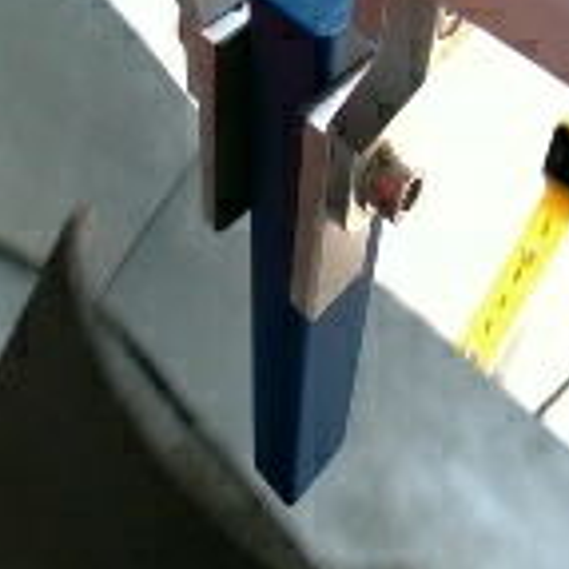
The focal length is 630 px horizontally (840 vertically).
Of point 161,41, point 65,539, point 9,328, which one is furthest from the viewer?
point 161,41

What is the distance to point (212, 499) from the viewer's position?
137 mm

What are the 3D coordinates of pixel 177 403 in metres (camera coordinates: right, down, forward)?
(-0.074, 0.062, 0.423)

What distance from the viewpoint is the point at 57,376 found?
0.166m

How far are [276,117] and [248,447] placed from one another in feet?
0.940

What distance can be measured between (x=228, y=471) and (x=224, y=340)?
9.4 cm

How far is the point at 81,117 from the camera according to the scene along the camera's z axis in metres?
0.484

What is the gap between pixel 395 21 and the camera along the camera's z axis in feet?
0.325

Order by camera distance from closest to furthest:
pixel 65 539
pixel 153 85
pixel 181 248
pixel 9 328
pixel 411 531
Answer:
1. pixel 65 539
2. pixel 9 328
3. pixel 411 531
4. pixel 181 248
5. pixel 153 85

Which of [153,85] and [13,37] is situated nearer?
[13,37]

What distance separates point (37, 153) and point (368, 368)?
26.4cm

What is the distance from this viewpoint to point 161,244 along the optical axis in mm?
528

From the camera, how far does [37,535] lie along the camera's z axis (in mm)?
156

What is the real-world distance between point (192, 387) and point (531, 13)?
0.380 metres

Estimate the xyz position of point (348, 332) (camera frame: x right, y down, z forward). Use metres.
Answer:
(0.019, 0.011, 0.188)

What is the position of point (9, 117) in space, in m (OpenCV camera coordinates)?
(-0.187, -0.085, 0.419)

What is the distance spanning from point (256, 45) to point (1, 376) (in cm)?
10.5

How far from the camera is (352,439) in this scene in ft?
1.361

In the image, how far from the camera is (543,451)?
1.410 feet

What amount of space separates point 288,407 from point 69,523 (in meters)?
0.070

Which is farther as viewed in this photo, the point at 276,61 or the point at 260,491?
the point at 260,491

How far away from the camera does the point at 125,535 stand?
14.4 cm

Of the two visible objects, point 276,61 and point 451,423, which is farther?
point 451,423
